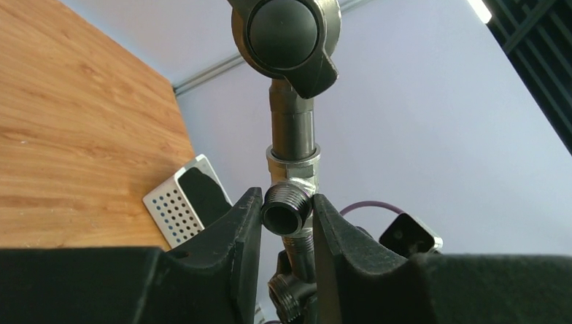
Subtracting the depth of the spot at (343, 228) from that of the spot at (368, 192) gives 0.79 m.
From the viewpoint of this photo, the spot at (435, 100) is 0.88 m away.
From the viewpoint of this photo, the spot at (435, 52) is 0.90 m away.
